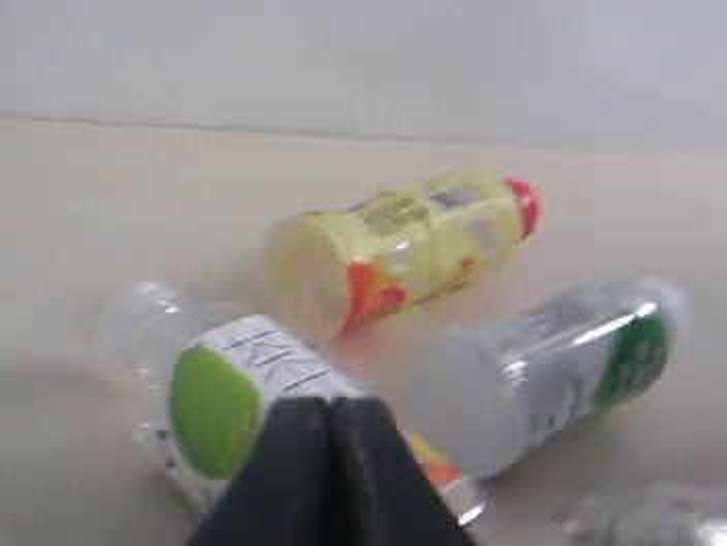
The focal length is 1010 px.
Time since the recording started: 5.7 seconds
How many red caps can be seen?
One red cap
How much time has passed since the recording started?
5.7 seconds have passed since the recording started.
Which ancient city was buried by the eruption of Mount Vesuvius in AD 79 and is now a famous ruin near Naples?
The city was Pompeii.
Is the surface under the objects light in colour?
Yes, the surface is a pale, light colour.
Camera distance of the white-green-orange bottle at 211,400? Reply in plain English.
Approximately 14.7 inches.
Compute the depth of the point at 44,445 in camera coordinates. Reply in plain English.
16.2 inches from the camera.
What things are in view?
A yellow bottle, clear bottles with labels, dark gripper fingers, a pale surface
